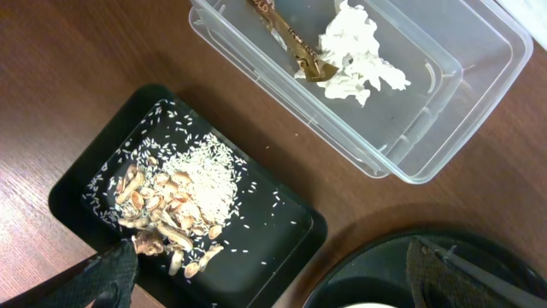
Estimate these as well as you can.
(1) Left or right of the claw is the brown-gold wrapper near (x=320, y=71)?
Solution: From what I can see, right.
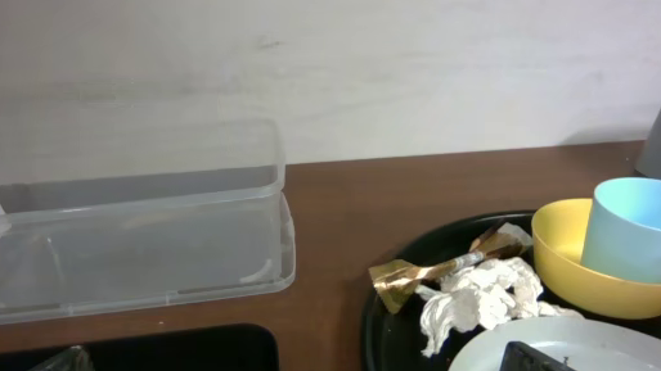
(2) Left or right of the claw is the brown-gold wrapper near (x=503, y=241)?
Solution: From what I can see, right.
